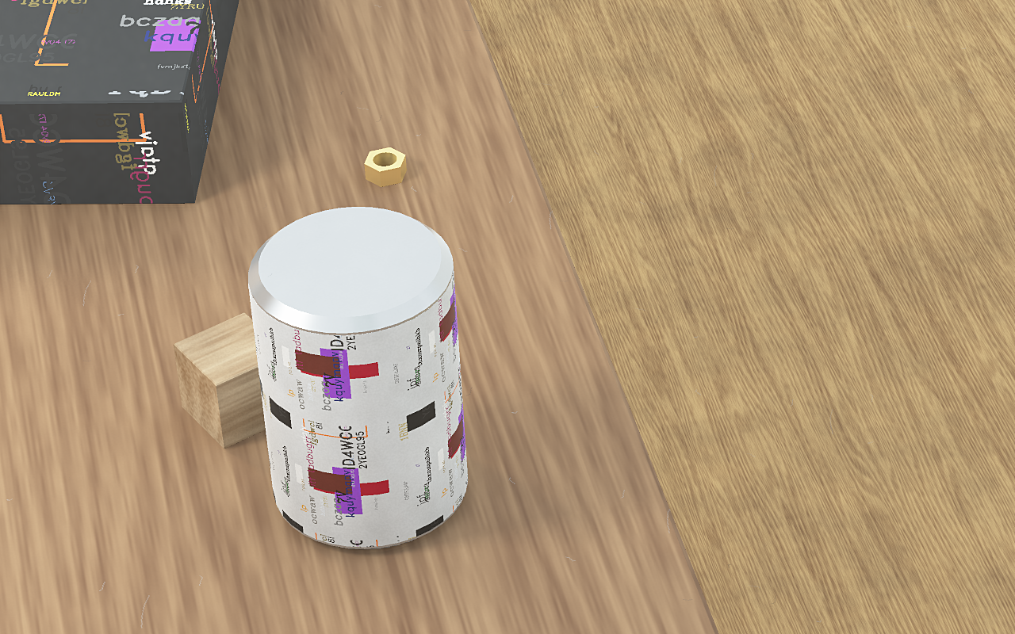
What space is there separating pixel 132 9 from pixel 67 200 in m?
0.09

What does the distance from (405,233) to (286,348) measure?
0.208 feet

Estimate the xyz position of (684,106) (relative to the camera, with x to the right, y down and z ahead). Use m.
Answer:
(0.171, -0.203, 3.005)

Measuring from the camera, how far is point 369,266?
3.665 ft

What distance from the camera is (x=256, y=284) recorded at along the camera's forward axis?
43.88 inches

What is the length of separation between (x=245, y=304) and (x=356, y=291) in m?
0.19

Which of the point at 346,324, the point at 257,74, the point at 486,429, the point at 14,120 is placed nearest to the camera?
the point at 346,324

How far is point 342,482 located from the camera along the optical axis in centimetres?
113.7

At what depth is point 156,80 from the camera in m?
1.32

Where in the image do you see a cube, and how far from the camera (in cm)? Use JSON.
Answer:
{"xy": [222, 380], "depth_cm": 119.3}

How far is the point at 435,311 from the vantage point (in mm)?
1109

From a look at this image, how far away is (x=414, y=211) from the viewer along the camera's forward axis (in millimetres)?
1330

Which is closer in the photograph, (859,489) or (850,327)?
(859,489)

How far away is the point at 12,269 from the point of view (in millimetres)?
1310

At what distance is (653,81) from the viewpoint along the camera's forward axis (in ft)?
9.98

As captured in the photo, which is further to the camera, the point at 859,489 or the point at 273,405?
the point at 859,489

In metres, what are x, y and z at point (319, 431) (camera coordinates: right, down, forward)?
(-0.068, 0.041, 1.125)

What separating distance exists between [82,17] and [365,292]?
316mm
